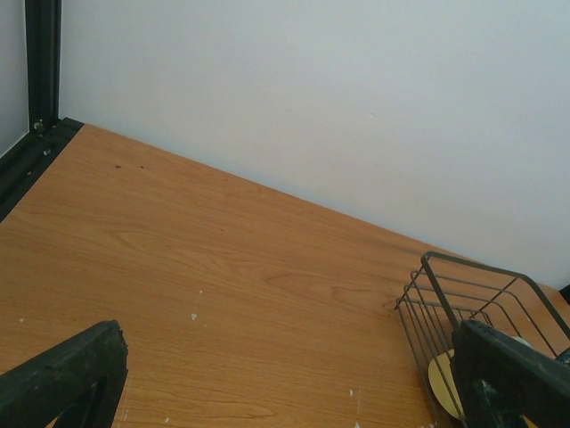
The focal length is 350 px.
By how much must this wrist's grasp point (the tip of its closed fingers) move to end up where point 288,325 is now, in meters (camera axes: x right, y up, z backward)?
(0.006, -0.105, -0.346)

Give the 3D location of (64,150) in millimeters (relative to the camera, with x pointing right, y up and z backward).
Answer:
(-305, 91, -483)

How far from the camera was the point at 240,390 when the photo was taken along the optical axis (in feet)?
1.178

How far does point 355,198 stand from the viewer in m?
0.666

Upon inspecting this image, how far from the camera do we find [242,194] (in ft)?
1.926

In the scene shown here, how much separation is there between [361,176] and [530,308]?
19.18 inches

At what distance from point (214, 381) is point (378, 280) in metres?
0.334

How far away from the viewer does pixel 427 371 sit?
1.608 feet

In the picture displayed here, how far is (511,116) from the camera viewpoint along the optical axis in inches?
22.10

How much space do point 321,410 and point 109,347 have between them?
0.358 meters

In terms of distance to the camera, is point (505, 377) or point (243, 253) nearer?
point (505, 377)

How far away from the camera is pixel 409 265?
0.656 metres

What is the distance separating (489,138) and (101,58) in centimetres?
62.4

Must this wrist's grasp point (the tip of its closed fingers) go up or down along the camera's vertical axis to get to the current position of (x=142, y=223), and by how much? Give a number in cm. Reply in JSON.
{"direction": "up", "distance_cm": 2.4}

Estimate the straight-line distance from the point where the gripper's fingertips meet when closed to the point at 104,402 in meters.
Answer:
0.047

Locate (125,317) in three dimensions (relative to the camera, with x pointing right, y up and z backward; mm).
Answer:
(-163, -106, -359)

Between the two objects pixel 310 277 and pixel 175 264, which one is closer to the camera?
pixel 175 264

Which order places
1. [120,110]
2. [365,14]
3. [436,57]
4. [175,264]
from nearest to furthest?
1. [175,264]
2. [365,14]
3. [436,57]
4. [120,110]

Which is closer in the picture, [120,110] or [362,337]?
[362,337]

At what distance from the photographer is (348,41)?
48.2 cm

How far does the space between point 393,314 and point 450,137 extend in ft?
1.015

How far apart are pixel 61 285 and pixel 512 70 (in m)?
0.657

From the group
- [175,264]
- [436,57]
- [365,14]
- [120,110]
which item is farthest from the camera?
[120,110]

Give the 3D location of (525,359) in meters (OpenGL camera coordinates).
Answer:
(0.048, -0.028, -0.067)

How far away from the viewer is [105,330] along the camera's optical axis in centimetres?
8.6

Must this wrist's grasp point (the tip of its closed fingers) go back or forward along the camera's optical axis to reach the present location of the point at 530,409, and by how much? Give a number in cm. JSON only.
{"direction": "back", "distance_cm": 3.0}

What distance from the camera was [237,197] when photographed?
1.883ft
